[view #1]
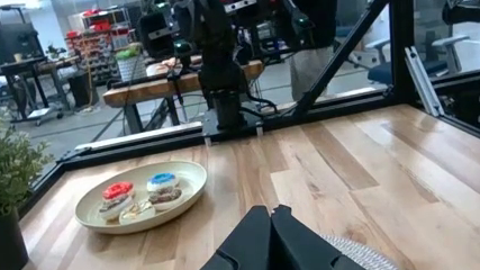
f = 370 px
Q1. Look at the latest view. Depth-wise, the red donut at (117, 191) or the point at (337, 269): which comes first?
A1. point at (337, 269)

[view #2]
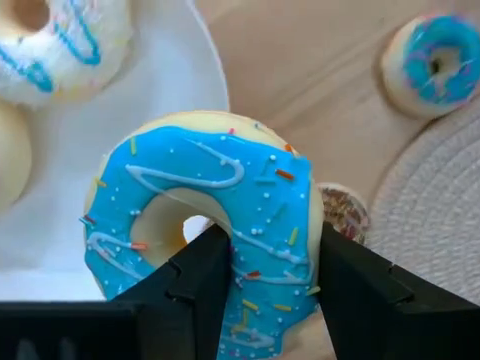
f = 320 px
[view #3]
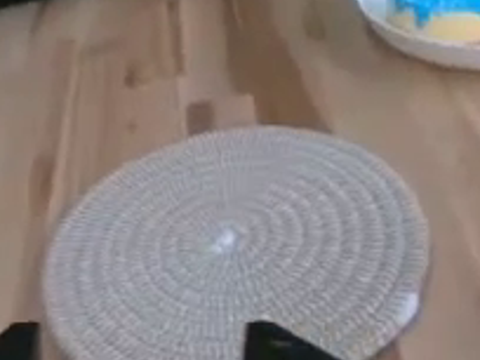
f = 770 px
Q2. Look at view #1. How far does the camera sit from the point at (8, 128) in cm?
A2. 43.5

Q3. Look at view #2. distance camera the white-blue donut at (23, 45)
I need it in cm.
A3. 13.6

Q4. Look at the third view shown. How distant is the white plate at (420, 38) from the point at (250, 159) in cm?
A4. 13.1

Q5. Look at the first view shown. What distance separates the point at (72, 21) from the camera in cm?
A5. 406.2

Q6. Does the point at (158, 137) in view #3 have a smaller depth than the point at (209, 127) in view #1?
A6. yes

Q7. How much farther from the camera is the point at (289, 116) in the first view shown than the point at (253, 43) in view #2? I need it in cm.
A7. 62.6

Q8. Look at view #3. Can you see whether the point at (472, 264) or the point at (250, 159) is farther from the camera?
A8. point at (250, 159)

